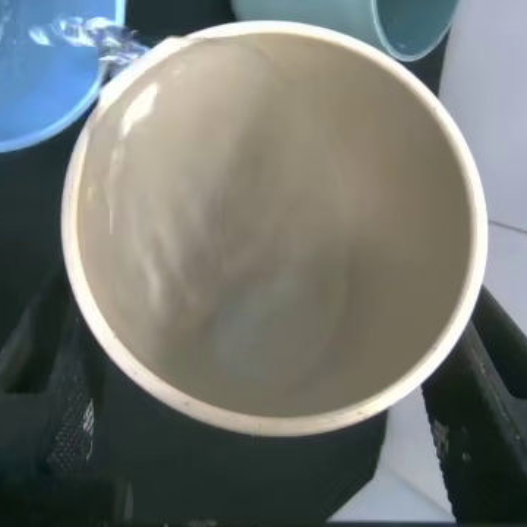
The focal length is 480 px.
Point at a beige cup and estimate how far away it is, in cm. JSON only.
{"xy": [274, 217], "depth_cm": 12.1}
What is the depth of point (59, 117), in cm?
13.4
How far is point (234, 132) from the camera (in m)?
0.11
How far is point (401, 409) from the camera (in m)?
0.62
